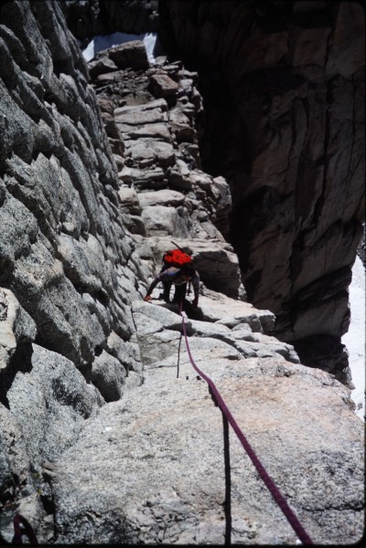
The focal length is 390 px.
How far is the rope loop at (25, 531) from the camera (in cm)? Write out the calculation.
Edges: (19, 514), (19, 545)
Physical span ~ 18.3 cm
Span in pixels = 545 - 514 = 31 px
Distance from the camera = focal length * physical span / span in pixels = 390 * 18.3 / 31 = 230.2 cm
